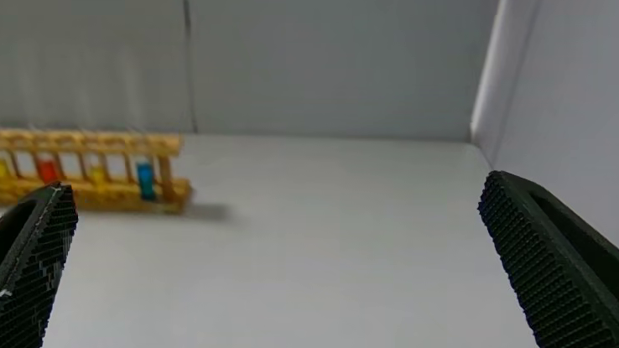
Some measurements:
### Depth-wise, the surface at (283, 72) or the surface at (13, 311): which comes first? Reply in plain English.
Depth-wise, of the surface at (283, 72) and the surface at (13, 311), the nearer is the surface at (13, 311).

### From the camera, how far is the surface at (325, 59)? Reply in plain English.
The surface at (325, 59) is at a depth of 76.3 centimetres.

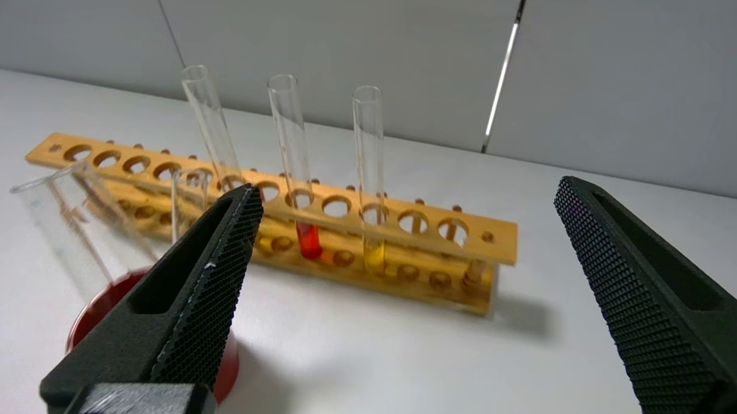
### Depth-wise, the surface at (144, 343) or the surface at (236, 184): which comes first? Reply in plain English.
Depth-wise, of the surface at (144, 343) and the surface at (236, 184), the nearer is the surface at (144, 343).

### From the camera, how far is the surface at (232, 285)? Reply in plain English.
The surface at (232, 285) is at a depth of 10.0 centimetres.

